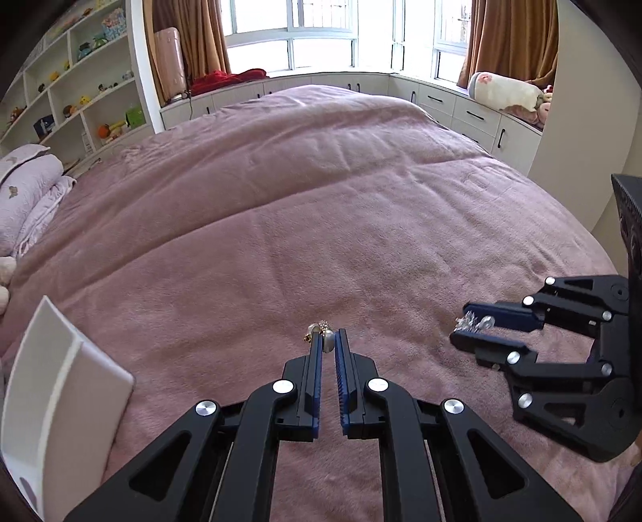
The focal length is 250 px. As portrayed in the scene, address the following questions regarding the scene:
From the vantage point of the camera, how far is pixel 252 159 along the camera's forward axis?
40.1 centimetres

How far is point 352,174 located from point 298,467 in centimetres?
40.3

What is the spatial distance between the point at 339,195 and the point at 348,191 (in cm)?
1.8

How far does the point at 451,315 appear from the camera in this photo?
0.221 metres

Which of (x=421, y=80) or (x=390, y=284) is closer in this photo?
(x=390, y=284)

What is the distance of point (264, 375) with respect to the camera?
0.639 feet

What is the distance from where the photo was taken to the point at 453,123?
1240 mm

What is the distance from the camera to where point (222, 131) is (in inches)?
24.70

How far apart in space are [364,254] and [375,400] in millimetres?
212

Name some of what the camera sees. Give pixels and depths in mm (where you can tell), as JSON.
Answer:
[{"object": "white box", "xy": [59, 397]}, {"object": "brooch", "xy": [473, 323], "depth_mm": 142}, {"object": "pink bedspread", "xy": [321, 225], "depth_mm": 307}, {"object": "pearl", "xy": [328, 336], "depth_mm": 121}]

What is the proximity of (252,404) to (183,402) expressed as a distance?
171 mm

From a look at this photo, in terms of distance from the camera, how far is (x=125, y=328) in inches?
8.90

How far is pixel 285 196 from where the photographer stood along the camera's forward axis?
0.359 metres

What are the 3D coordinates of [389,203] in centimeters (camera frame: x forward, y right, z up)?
(33.7, 9.5, 10.6)

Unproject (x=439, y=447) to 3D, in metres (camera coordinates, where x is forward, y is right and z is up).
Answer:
(0.058, 0.037, -0.055)

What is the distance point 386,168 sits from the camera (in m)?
0.402

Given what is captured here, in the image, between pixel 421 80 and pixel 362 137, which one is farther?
pixel 421 80

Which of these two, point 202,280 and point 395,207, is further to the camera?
point 395,207
